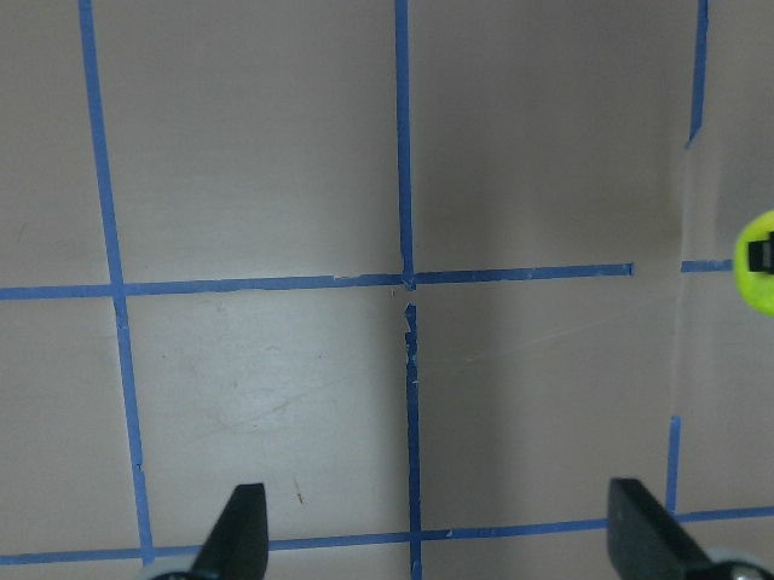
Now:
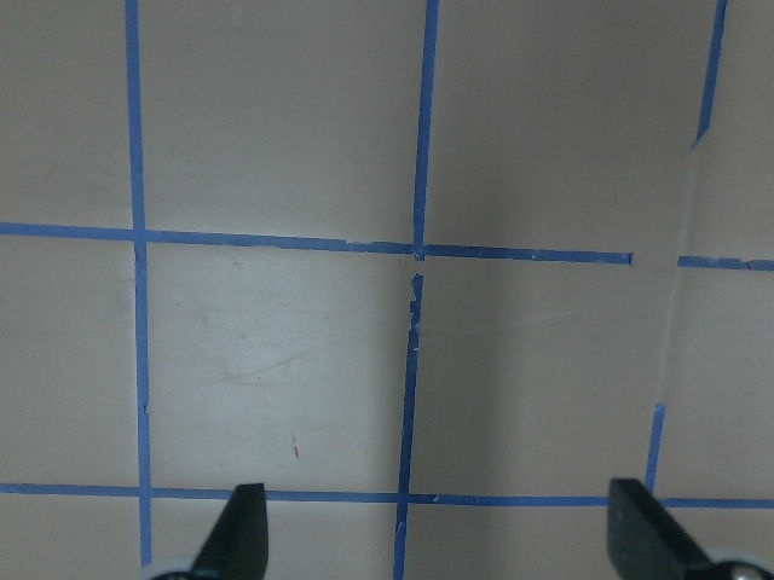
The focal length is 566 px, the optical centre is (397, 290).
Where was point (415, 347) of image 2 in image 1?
[414, 380]
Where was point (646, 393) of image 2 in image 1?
[659, 406]
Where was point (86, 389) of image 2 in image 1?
[77, 452]
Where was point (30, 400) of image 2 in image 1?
[21, 468]
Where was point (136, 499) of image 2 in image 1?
[138, 561]
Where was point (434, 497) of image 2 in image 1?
[448, 532]
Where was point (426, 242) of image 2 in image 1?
[416, 270]
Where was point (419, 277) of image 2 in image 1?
[411, 307]
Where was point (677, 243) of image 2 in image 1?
[679, 248]
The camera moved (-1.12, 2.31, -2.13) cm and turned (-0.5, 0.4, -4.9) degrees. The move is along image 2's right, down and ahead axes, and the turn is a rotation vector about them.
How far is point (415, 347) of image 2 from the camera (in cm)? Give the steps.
Match in image 1: (414, 380)
Lens distortion: small
Without the rotation = (414, 380) rotated by (0.5, -0.4, 4.9) degrees = (403, 376)
Disparity in y = 376 − 347 = 29 px
Pixels from centre = 376 − 290 = 86 px
Depth = (focal length × move down − pixels from centre × move ahead) / disparity = (566 × 2.31 − 86 × (-2.13)) / 29 = (1307.46 − (-183.18)) / 29 = 1490.64 / 29 = 51.4 cm
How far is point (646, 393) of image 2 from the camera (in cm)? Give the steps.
Match in image 1: (659, 406)
Lens distortion: small
Without the rotation = (659, 406) rotated by (0.5, -0.4, 4.9) degrees = (643, 422)
Disparity in y = 422 − 393 = 29 px
Pixels from centre = 422 − 290 = 132 px
Depth = (focal length × move down − pixels from centre × move ahead) / disparity = (566 × 2.31 − 132 × (-2.13)) / 29 = (1307.46 − (-281.16)) / 29 = 1588.62 / 29 = 54.8 cm
